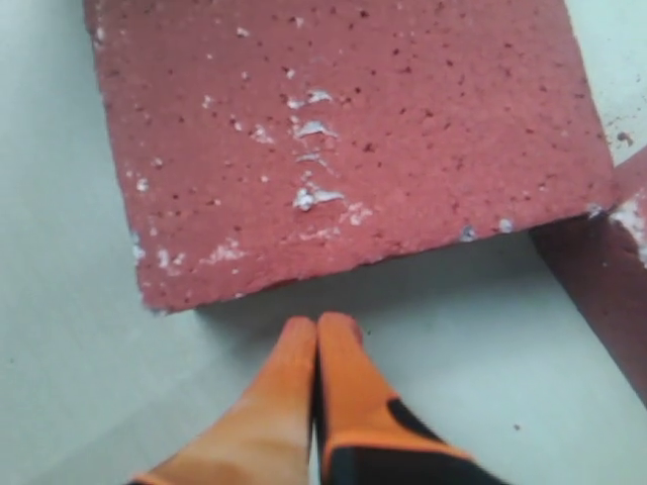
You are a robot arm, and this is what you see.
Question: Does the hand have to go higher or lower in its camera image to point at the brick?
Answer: Up.

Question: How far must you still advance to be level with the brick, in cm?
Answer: 1.3 centimetres.

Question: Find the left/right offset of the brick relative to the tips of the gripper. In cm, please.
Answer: Right 0.6 centimetres.

